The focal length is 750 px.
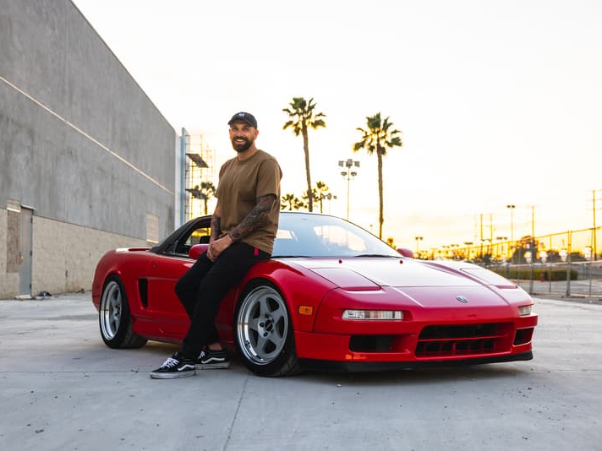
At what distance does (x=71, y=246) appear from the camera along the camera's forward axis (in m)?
24.4

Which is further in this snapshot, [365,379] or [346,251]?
[346,251]

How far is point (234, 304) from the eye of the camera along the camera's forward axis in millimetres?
5398

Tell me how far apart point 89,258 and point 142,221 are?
11.0 metres

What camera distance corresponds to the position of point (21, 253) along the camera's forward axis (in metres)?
19.7

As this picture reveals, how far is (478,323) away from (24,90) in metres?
17.5

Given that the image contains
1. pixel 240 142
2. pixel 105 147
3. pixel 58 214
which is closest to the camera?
pixel 240 142

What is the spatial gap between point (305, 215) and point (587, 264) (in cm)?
1838

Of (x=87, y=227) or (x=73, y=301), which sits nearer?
(x=73, y=301)

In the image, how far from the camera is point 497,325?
507cm

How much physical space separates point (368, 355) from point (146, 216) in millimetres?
35247

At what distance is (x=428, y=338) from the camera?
15.6ft

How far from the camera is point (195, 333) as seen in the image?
5162mm

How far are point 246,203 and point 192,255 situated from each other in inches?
23.9

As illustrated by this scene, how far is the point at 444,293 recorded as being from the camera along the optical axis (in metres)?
4.95

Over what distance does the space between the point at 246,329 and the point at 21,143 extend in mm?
16079

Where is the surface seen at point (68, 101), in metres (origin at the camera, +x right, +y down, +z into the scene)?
(-7.38, -3.92, 23.67)

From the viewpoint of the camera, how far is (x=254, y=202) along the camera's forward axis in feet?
17.7

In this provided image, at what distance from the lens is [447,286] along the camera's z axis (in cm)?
511

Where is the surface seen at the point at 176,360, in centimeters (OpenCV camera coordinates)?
(-85, 92, 509)

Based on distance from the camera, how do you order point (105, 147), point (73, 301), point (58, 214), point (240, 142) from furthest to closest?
point (105, 147) > point (58, 214) > point (73, 301) > point (240, 142)

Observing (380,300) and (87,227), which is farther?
(87,227)

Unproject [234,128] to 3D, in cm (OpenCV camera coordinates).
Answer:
(-48, -70, 541)
